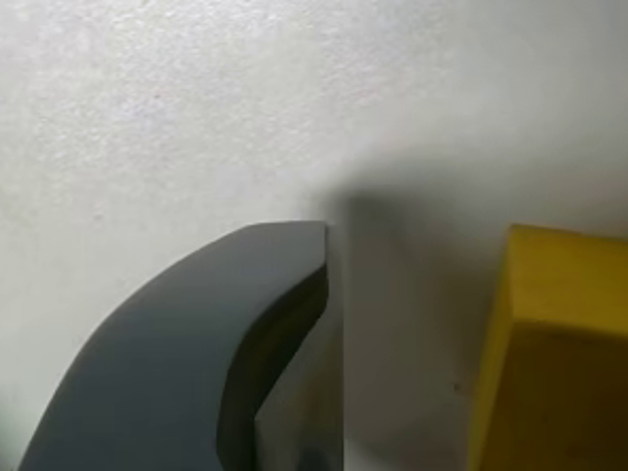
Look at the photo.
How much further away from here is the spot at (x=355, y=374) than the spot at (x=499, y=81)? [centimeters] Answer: 2.6
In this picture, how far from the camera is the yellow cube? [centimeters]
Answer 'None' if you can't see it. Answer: 11.1
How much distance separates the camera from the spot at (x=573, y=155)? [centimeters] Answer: 14.7
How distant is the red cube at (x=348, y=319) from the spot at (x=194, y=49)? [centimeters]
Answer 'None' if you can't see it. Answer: None
